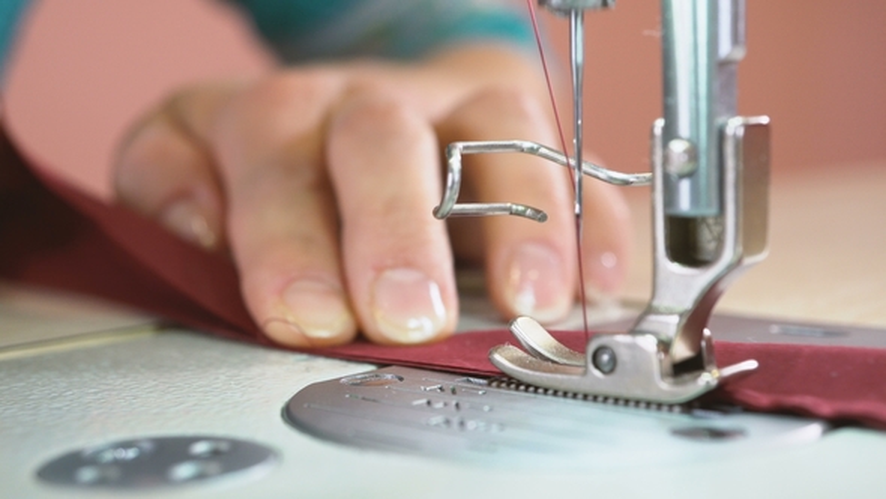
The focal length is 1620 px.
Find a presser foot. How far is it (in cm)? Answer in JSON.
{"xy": [610, 365], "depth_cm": 18.8}
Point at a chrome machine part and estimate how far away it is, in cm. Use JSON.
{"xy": [527, 421], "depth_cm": 18.3}
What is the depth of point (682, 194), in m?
0.184
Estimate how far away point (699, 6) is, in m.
0.182
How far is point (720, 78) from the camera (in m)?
0.183
